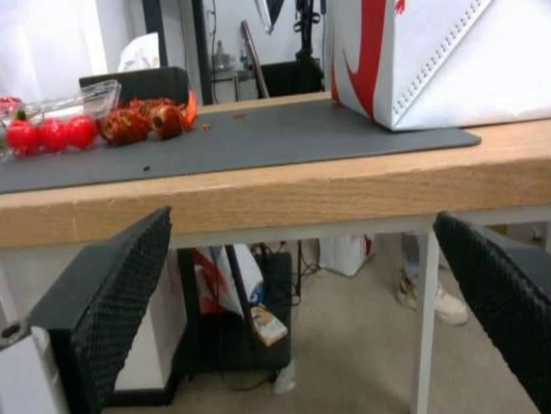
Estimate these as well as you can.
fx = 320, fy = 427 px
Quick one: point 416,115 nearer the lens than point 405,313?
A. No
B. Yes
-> B
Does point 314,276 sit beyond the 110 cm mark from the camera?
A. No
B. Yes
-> B
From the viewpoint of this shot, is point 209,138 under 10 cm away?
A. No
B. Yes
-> A
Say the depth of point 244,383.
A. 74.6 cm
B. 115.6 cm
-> B
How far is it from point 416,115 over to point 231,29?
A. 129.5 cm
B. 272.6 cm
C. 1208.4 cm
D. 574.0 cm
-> B
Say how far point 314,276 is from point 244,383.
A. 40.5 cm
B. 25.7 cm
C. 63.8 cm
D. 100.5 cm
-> C
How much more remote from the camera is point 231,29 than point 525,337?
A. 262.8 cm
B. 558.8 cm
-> A
